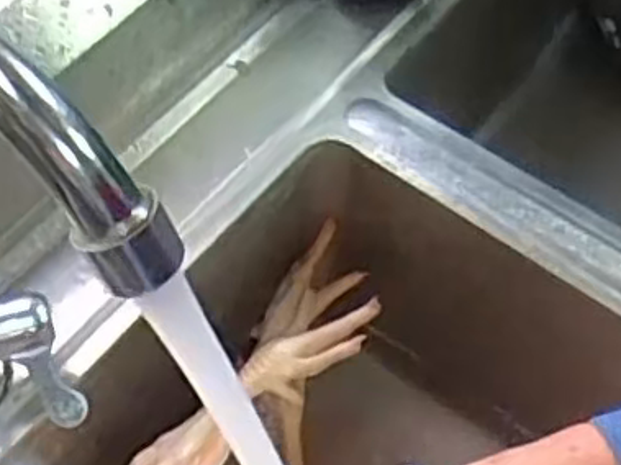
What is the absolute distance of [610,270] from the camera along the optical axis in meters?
0.547

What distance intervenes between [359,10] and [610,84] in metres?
0.341

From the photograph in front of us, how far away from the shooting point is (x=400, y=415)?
704mm

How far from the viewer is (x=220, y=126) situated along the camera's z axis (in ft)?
2.093

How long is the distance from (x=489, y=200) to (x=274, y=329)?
0.166 meters

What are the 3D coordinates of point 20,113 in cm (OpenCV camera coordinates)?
(-6.5, -2.6, 22.5)

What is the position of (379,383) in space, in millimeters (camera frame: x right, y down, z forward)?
(51, 112, 717)

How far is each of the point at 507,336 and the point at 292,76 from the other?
22.1 centimetres

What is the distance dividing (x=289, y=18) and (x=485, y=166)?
0.542 feet

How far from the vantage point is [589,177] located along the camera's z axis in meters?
0.927

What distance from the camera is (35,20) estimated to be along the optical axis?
49.6 centimetres

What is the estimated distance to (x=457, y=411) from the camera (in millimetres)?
713

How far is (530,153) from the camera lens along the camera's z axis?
0.925m

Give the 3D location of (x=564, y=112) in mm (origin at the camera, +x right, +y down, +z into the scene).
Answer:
(233, -109, 925)

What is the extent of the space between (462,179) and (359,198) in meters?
0.069

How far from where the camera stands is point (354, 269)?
667 mm

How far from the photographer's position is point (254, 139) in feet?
2.166
